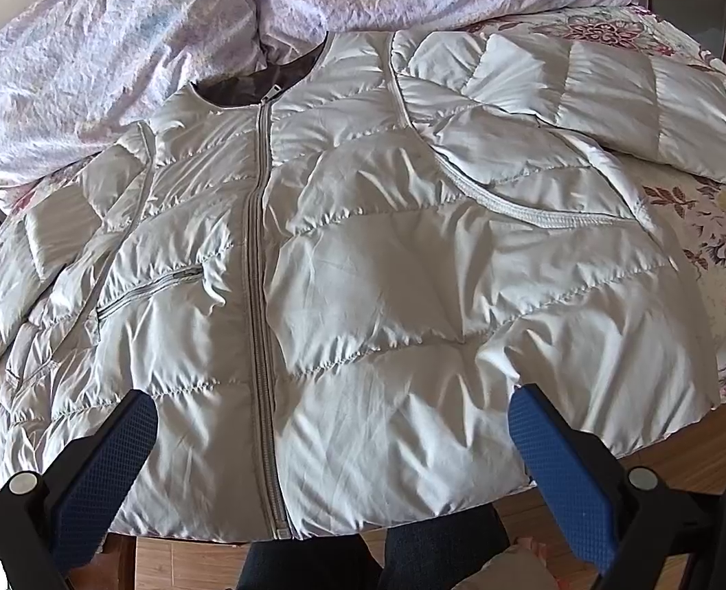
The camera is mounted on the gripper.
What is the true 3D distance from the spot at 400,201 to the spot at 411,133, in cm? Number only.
8.3

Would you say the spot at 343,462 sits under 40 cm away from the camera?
yes

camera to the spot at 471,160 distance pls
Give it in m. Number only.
0.292

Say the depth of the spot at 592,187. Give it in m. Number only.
0.253

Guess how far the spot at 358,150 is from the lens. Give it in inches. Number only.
12.7

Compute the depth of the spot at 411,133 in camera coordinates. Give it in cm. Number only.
33.5

